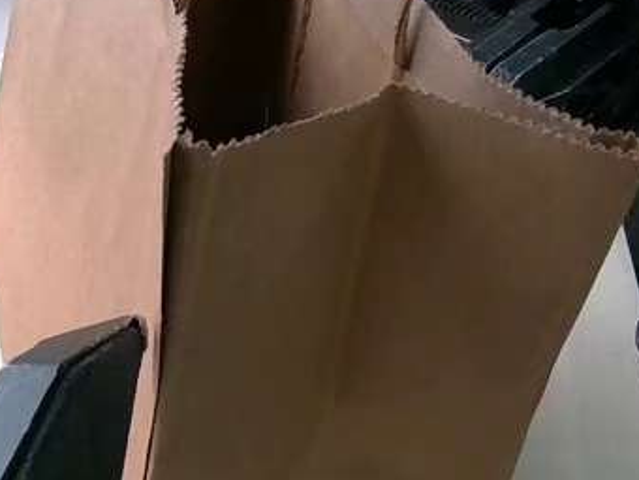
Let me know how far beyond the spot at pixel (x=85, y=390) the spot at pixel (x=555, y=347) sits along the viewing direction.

Estimated 4.4 cm.

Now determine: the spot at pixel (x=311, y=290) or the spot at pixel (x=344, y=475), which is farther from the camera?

The spot at pixel (x=344, y=475).

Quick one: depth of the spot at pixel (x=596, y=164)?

10.2 cm from the camera.

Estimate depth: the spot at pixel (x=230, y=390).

11.4 cm, roughly.

